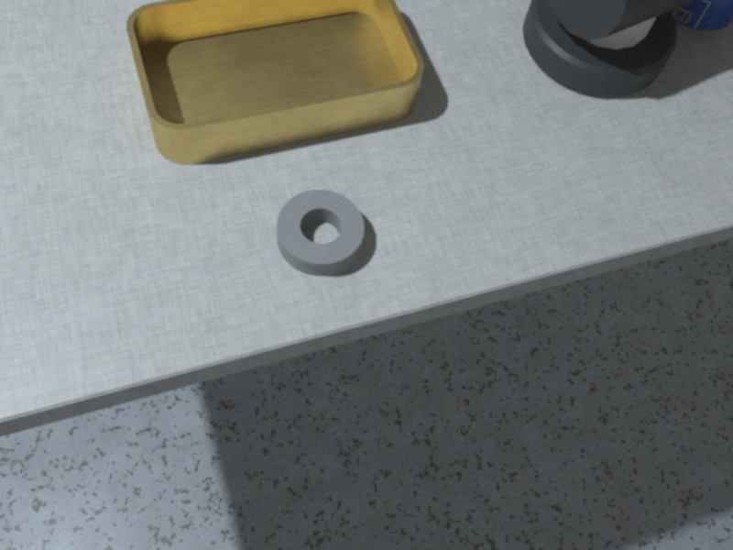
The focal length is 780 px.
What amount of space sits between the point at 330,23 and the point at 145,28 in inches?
6.61

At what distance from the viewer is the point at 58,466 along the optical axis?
4.399 feet

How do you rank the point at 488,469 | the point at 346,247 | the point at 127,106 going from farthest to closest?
the point at 488,469 → the point at 127,106 → the point at 346,247

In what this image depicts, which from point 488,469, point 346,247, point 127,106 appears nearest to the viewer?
point 346,247

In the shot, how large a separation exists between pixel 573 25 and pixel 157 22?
361 millimetres

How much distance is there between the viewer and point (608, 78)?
694mm

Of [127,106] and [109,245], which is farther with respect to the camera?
[127,106]

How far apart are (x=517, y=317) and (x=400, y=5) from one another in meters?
0.922

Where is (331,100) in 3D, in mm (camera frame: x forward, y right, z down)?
(628, -28, -141)

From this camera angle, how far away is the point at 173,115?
658 mm

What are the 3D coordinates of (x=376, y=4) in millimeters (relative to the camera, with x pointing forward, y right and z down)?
(718, 9, -249)

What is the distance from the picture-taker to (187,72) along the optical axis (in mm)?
682

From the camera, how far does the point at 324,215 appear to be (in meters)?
0.619

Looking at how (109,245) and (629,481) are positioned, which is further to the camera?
(629,481)

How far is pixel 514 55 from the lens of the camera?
734 mm

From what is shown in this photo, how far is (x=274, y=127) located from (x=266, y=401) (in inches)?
34.54

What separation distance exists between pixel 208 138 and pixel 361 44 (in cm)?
18.7

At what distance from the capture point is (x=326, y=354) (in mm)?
1486

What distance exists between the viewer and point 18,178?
619 mm

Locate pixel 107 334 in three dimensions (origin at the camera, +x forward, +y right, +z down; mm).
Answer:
(564, -187, 43)

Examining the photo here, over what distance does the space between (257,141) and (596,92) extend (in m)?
0.311

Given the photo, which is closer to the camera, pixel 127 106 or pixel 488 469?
pixel 127 106

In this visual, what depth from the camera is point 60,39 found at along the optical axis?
2.262 feet
